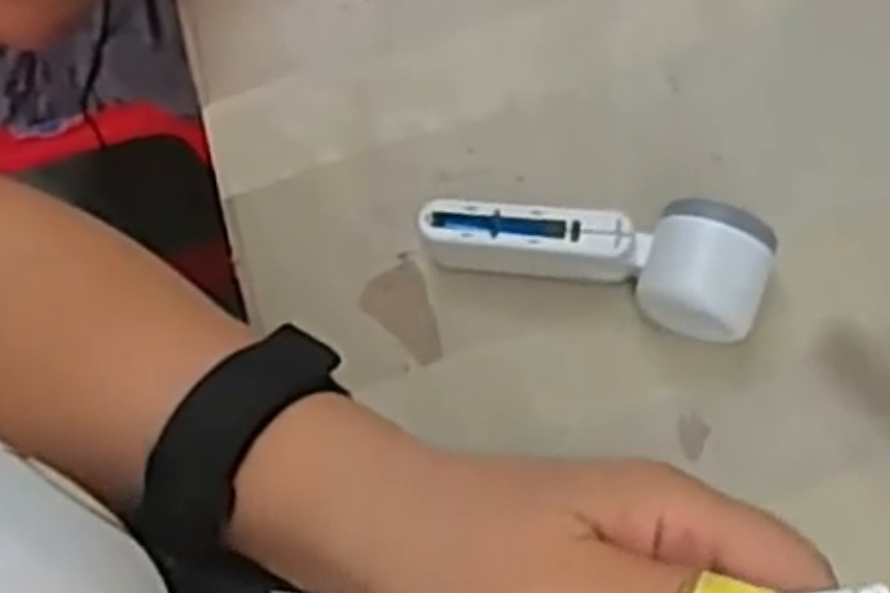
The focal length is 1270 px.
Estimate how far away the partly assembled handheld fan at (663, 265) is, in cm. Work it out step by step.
Edge pixels: (427, 205), (764, 303)
True span ~ 17.3 cm
Apparent span = sqrt((764 - 427)**2 + (303 - 205)**2) = 351 px
Distance from the camera = focal length * true span / apparent span = 1270 * 17.3 / 351 = 62.6 cm
